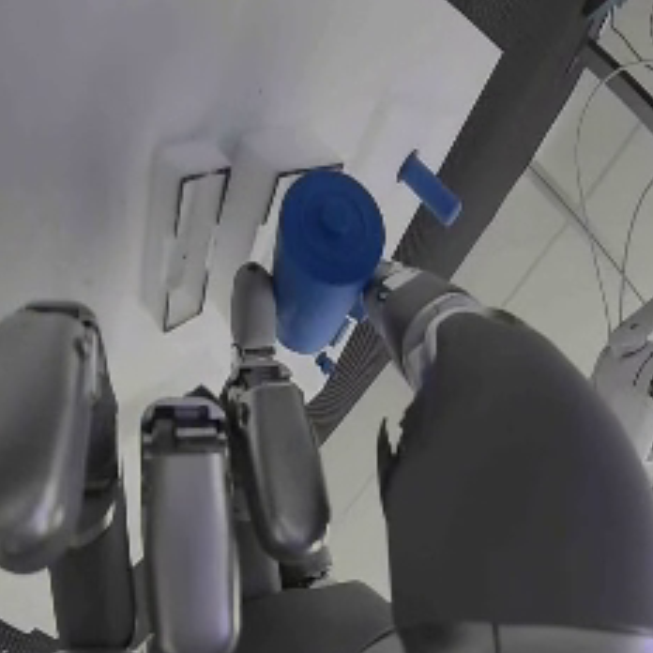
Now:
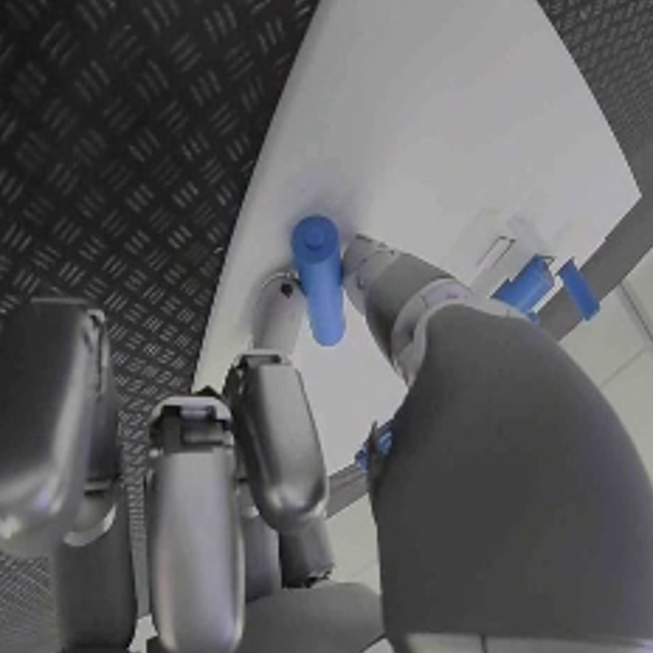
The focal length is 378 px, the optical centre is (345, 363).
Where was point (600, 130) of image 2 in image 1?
out of view
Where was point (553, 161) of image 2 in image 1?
[265, 24]
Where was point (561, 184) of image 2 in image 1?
[315, 54]
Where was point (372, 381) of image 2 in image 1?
hidden
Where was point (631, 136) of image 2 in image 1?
out of view
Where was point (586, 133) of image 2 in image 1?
out of view
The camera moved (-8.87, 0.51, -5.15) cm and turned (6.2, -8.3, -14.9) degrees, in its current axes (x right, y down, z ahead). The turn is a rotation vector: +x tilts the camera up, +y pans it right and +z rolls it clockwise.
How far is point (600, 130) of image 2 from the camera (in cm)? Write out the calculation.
Same point in image 1: out of view, so can't triangulate
Estimated depth ≈ 15.9 cm
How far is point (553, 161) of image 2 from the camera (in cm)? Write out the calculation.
Same point in image 1: (265, 24)
Lens distortion: too large to triangulate
Estimated depth ≈ 15.6 cm
